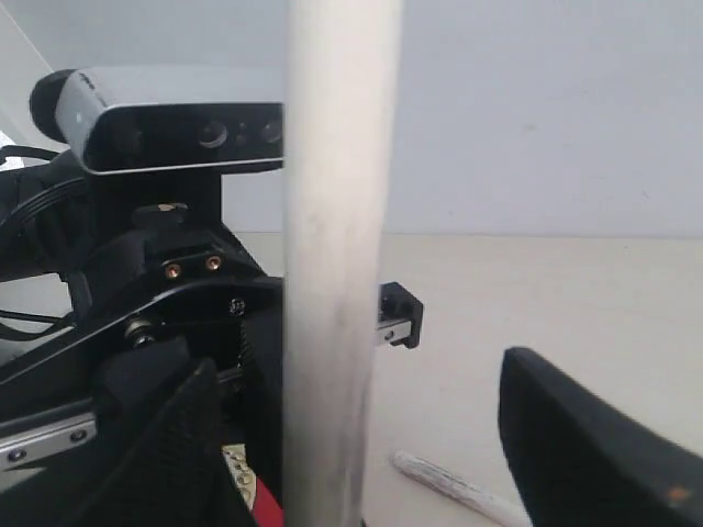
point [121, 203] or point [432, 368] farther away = point [432, 368]
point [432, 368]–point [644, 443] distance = 42 cm
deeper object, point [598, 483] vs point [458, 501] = point [458, 501]
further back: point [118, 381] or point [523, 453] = point [118, 381]
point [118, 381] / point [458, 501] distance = 29 cm
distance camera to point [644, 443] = 8 cm
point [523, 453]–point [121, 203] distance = 16 cm
